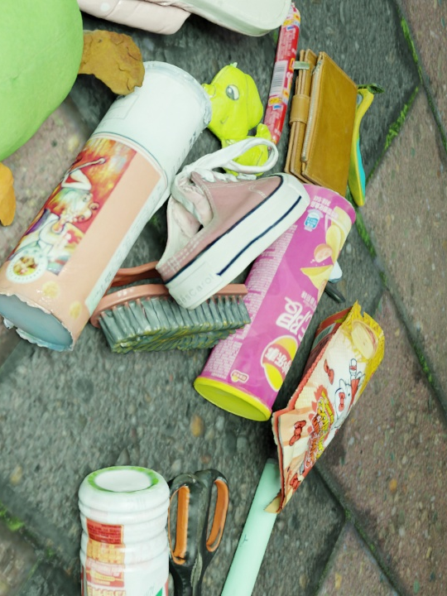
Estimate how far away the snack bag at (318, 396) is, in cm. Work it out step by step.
Edges: (377, 323), (266, 510)
Physical span across the view: about 20.9 cm
Apparent span = sqrt((377 - 266)^2 + (510 - 323)^2) = 217 px
Focal length: about 760 px
Depth = focal length * physical span / apparent span = 760 * 20.9 / 217 = 73.2 cm
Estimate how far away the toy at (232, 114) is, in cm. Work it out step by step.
Edges: (225, 65), (252, 166)
Physical span across the view: about 9.2 cm
Apparent span = sqrt((252 - 225)^2 + (166 - 65)^2) = 105 px
Depth = focal length * physical span / apparent span = 760 * 9.2 / 105 = 66.6 cm
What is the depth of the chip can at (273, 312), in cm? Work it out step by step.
Edges: (334, 193), (225, 411)
Physical span across the view: about 21.9 cm
Apparent span = sqrt((334 - 225)^2 + (411 - 193)^2) = 244 px
Depth = focal length * physical span / apparent span = 760 * 21.9 / 244 = 68.2 cm
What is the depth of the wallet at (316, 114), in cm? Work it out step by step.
Edges: (327, 54), (312, 184)
Physical span across the view: about 13.4 cm
Apparent span = sqrt((327 - 312)^2 + (184 - 54)^2) = 131 px
Depth = focal length * physical span / apparent span = 760 * 13.4 / 131 = 77.7 cm
